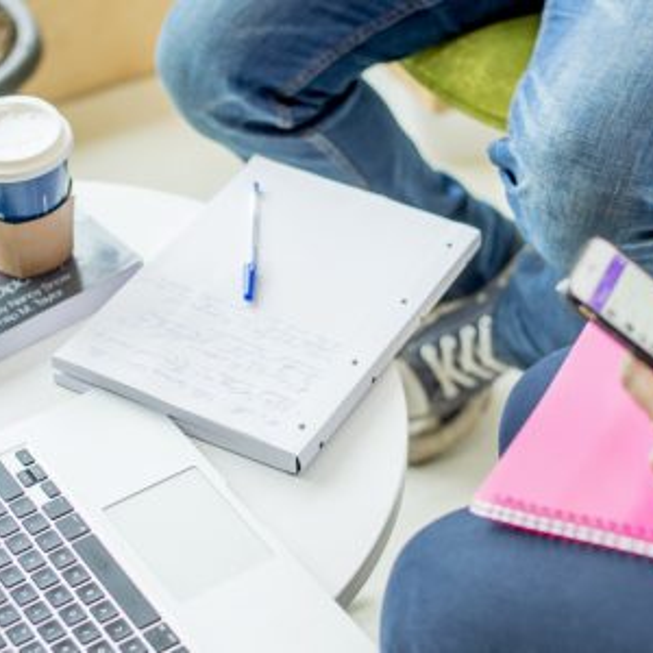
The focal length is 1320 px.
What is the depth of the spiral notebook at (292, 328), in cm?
95.4
